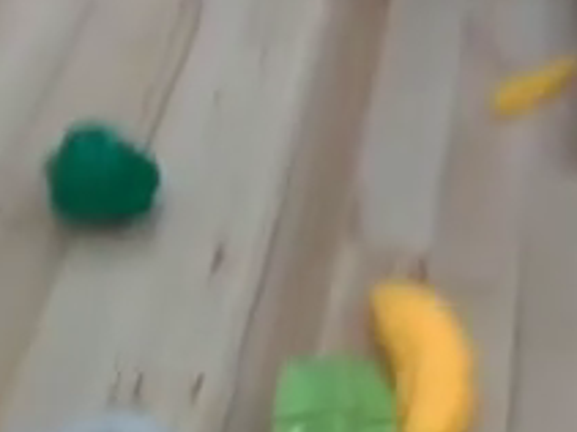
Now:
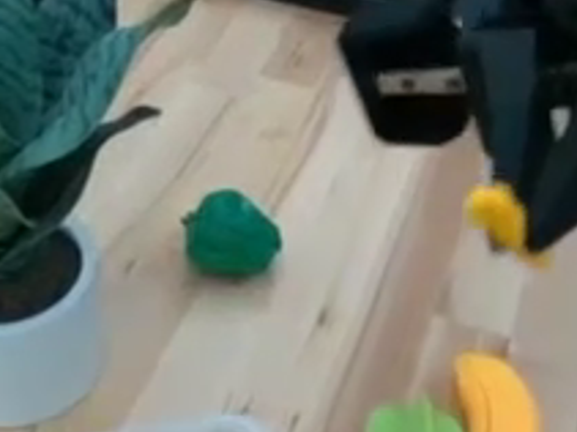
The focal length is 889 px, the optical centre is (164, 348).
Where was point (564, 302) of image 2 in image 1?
[484, 204]
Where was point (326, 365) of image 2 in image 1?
[227, 314]
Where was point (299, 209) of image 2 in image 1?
[180, 126]
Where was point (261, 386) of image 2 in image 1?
[155, 351]
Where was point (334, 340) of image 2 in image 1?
[234, 283]
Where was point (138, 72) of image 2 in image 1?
out of view
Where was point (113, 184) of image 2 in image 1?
out of view
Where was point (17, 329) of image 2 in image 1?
out of view
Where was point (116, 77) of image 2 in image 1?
out of view
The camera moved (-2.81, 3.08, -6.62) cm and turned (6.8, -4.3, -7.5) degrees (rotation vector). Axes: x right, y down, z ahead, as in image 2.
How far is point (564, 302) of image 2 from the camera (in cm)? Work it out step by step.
Same point in image 1: (484, 204)
Lens distortion: small
Corrected for the turn = (484, 204) rotated by (-6.8, 4.3, 7.5) degrees = (568, 356)
Disparity in y = 356 - 302 = 54 px
Pixels from centre = 356 - 348 = 8 px
Depth = (focal length · move down - pixels from centre · move ahead) / disparity = (889 · 3.08 - 8 · (-6.62)) / 54 = (2738.12 - (-52.96)) / 54 = 2791.08 / 54 = 51.7 cm
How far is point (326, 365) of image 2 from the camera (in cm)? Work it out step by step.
Same point in image 1: (227, 314)
Lens distortion: small
Corrected for the turn = (227, 314) rotated by (-6.8, 4.3, 7.5) degrees = (292, 433)
Disparity in y = 433 - 365 = 68 px
Pixels from centre = 433 - 348 = 85 px
Depth = (focal length · move down - pixels from centre · move ahead) / disparity = (889 · 3.08 - 85 · (-6.62)) / 68 = (2738.12 - (-562.7)) / 68 = 3300.82 / 68 = 48.5 cm
